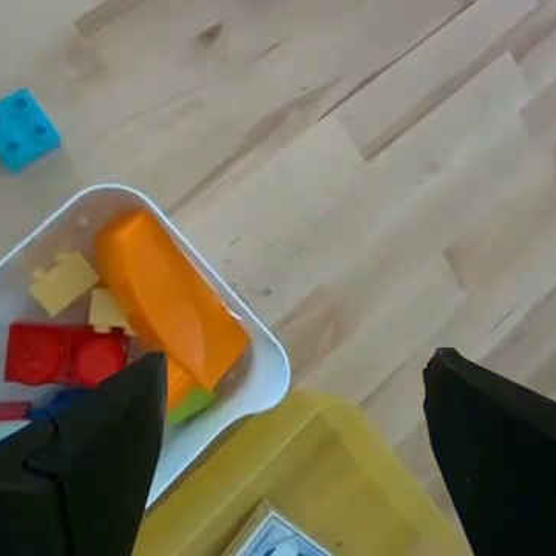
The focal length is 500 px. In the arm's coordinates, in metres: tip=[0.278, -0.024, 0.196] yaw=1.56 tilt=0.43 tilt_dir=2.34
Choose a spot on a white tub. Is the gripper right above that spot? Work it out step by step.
White tub: at (260, 348)
Where the gripper would land: (179, 308)
Offset right in the picture ≈ 0.045 m
Offset up in the picture ≈ -0.025 m
Picture right, in the arm's axes = (cos(yaw), sin(yaw)) = (cos(1.56), sin(1.56)) = (0.011, 1.000)
Picture up, in the arm's axes = (-sin(yaw), cos(yaw)) = (-1.000, 0.011)
Move = offset right × picture right + offset up × picture up = 0.045 × (0.011, 1.000) + (-0.025) × (-1.000, 0.011) = (0.025, 0.045) m
Goal = tip + move = (0.278, -0.024) + (0.025, 0.045) = (0.303, 0.021) m
Length of the move = √(0.025² + 0.045²) = 0.051 m
Lined up (within 0.02 m)? 0.051 ≥ 0.02, so no
